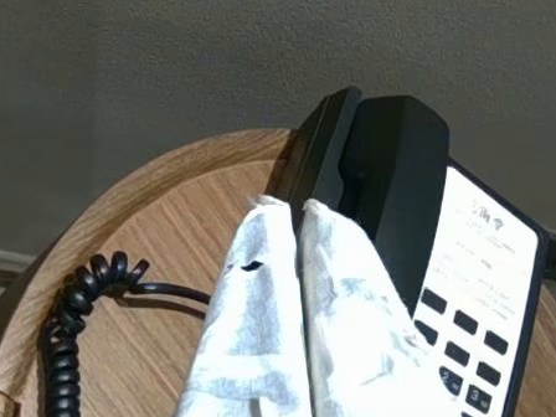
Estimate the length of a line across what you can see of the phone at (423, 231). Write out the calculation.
Actual size ≈ 16.8 cm
Endpoints: (322, 102), (525, 360)
Size in the image = √((525 - 322)² + (360 - 102)²) = 328 px
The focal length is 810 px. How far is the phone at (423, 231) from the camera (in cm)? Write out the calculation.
Depth = focal length × actual size / size in the image = 810 × 16.8 / 328 = 41.5 cm
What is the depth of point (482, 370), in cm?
40.2
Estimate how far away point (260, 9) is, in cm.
50.1
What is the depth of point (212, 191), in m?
0.415
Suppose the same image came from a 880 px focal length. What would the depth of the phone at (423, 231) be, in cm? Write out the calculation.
Depth = focal length × actual size / size in the image = 880 × 16.8 / 328 = 45.1 cm
